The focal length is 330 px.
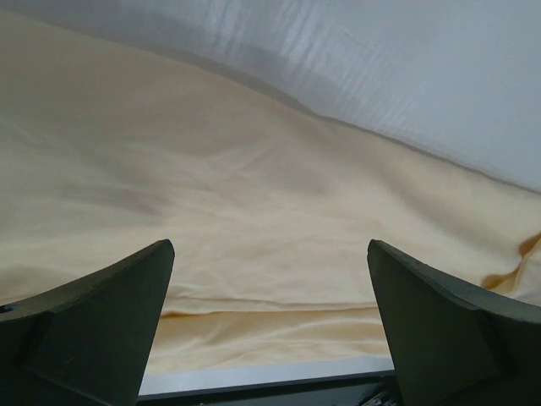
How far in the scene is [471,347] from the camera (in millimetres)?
71

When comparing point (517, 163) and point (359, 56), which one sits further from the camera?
point (517, 163)

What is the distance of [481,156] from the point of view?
187mm

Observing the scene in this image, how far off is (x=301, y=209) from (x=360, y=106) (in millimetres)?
63

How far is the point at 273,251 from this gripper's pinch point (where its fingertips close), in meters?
0.057

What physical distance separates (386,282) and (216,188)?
0.282 ft

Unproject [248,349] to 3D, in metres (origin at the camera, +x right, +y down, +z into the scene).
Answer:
(-0.015, 0.120, 0.283)

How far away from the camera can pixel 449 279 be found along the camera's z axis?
0.095 metres

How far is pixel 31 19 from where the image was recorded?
99 millimetres

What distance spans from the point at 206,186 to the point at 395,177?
0.103m

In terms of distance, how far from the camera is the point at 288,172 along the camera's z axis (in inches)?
6.41

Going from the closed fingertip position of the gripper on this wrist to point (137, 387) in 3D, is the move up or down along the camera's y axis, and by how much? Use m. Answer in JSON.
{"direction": "down", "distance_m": 0.044}

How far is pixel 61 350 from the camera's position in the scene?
73 mm

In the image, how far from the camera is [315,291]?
24.9cm

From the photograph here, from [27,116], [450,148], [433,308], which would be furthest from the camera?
[450,148]

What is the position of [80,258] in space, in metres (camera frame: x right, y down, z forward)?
(-0.095, 0.025, 0.170)

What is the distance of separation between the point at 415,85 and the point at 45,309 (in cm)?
15.6

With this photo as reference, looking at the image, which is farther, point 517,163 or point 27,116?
point 517,163

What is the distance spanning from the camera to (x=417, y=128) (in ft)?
0.536

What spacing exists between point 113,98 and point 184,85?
0.026 m

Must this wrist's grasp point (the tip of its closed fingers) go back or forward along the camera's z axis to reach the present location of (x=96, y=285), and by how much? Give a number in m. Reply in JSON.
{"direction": "back", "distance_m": 0.057}

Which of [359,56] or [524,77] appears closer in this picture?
[359,56]

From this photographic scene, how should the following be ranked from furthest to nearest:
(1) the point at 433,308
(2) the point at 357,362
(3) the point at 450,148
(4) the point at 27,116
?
(2) the point at 357,362 → (3) the point at 450,148 → (4) the point at 27,116 → (1) the point at 433,308

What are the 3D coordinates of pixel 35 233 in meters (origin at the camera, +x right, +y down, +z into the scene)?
(-0.106, 0.012, 0.153)

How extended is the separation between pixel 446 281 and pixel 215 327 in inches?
6.43

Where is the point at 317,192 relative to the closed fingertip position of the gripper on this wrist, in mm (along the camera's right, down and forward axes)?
(29, -26, 28)

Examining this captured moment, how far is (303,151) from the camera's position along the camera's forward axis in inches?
6.16
